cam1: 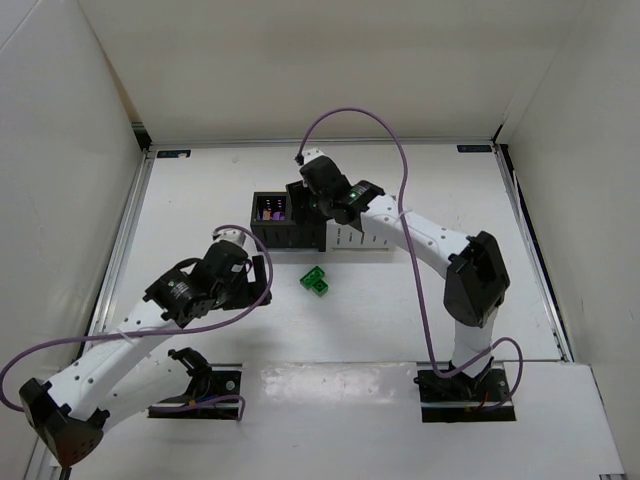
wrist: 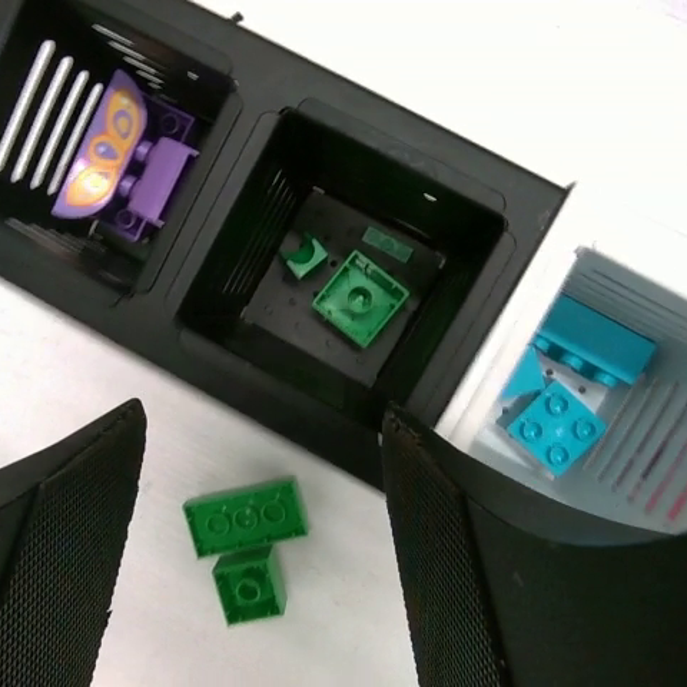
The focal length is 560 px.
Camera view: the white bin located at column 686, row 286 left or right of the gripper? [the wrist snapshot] Right
